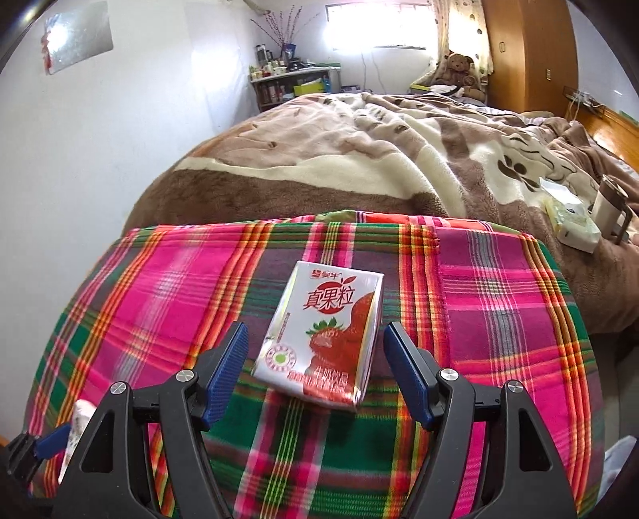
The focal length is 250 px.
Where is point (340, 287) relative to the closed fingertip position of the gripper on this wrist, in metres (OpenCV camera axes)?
(0.014, -0.024, 0.003)

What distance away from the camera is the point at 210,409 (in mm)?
61

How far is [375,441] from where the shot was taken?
4.10 inches

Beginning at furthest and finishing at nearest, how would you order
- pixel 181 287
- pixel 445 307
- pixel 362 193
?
pixel 362 193, pixel 181 287, pixel 445 307

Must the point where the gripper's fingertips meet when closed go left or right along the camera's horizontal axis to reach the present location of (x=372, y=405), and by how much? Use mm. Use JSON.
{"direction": "right", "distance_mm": 32}

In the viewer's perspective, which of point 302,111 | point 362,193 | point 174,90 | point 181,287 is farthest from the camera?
point 174,90

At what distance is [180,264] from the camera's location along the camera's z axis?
0.745 ft

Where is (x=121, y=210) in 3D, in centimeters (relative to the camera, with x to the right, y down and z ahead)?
(-95.0, -26.9, 92.3)

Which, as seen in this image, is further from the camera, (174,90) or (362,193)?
(174,90)

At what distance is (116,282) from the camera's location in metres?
0.226

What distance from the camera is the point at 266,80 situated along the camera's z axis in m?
1.706

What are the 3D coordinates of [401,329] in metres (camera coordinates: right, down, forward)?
(0.040, 0.029, 0.103)

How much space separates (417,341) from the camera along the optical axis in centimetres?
14.1

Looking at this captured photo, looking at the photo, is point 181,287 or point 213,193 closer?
point 181,287

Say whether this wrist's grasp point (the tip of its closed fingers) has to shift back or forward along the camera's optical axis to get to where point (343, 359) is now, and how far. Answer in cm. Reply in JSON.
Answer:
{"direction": "back", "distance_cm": 2.2}

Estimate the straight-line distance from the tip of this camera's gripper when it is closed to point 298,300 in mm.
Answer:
20

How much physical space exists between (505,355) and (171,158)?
1567 mm

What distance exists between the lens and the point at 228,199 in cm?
39.8

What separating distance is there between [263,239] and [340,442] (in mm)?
182

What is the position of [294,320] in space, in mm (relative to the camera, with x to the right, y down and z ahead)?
(-10, 29, 124)

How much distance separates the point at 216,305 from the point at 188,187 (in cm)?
35.0

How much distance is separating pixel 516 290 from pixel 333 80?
7.164 ft

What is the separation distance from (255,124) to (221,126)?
1122mm

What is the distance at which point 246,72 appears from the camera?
156.7 centimetres

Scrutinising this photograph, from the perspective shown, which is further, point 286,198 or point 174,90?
point 174,90

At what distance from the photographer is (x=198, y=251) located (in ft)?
0.775

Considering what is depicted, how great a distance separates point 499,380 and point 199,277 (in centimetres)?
25.2
